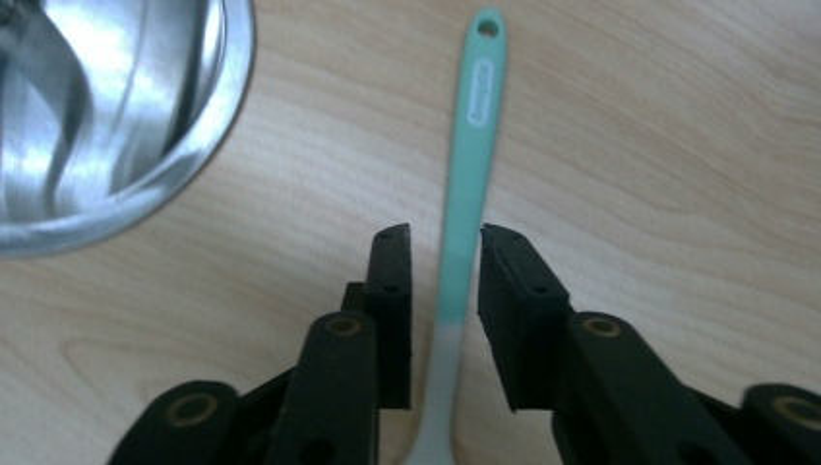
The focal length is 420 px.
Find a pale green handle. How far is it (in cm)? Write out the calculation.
Pixel: (483, 53)
Opposite edges: (452, 163), (488, 167)
Apparent span = sqrt((488 - 452)^2 + (167 - 163)^2) = 36 px
Real span: about 1.3 cm
Depth = focal length * real span / apparent span = 420 * 1.3 / 36 = 15.2 cm
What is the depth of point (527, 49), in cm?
15.2
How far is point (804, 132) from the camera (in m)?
0.152
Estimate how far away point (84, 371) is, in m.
0.134
